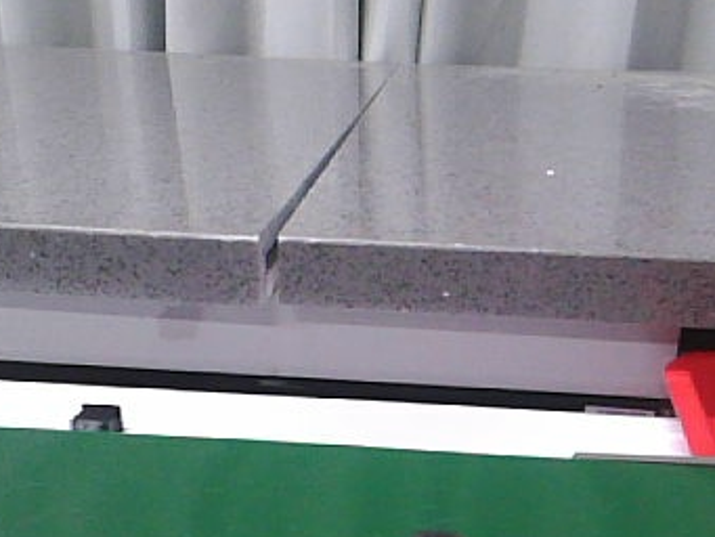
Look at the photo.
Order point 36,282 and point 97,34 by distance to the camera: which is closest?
point 36,282

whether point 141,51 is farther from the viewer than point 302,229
Yes

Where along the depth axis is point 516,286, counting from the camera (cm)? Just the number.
52.5

